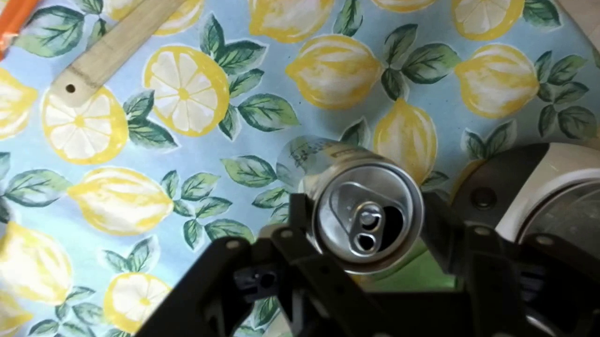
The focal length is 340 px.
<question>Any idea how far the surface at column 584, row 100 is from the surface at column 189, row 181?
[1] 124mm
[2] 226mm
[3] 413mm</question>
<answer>3</answer>
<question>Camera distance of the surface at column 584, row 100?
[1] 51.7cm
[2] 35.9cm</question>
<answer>2</answer>
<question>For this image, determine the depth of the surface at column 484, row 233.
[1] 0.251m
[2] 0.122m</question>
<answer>2</answer>
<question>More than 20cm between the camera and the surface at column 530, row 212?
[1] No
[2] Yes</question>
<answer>2</answer>
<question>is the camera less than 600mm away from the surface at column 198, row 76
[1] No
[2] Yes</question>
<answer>2</answer>
